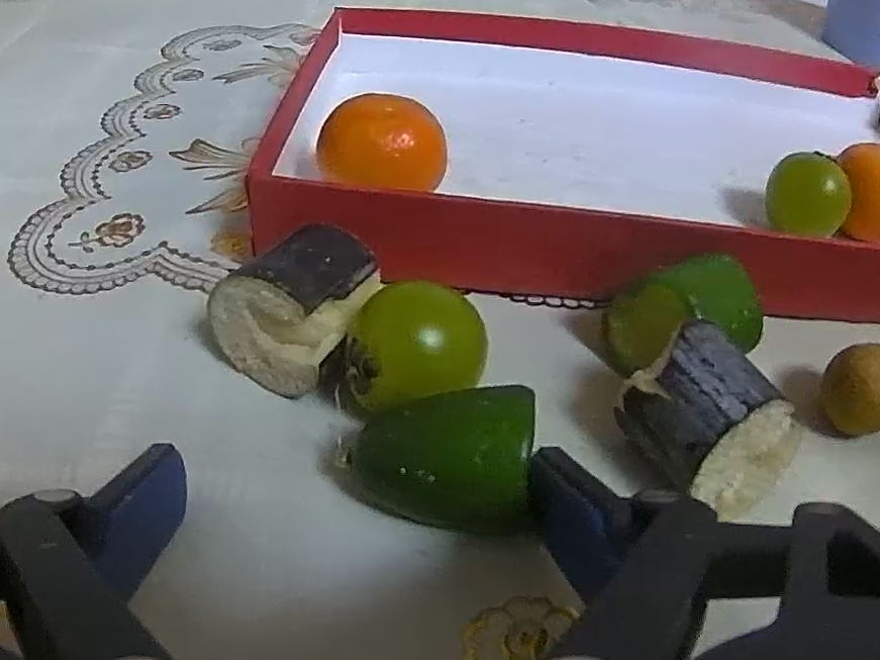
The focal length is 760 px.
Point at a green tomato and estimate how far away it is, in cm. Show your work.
Pixel: (416, 342)
Edges: (345, 359), (482, 322)
Size in pixels = sqrt((482 - 345)**2 + (359 - 322)**2) = 142 px
True size ~ 3.3 cm
Depth = focal length * true size / size in pixels = 760 * 3.3 / 142 = 17.7 cm
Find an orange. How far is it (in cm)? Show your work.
Pixel: (377, 140)
Edges: (318, 136), (446, 145)
Size in pixels = sqrt((446 - 318)**2 + (145 - 136)**2) = 128 px
True size ~ 4.2 cm
Depth = focal length * true size / size in pixels = 760 * 4.2 / 128 = 24.9 cm
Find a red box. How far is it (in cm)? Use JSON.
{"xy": [607, 155], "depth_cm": 29.4}
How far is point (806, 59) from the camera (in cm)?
33.4
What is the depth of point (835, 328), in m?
0.21
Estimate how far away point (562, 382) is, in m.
0.19
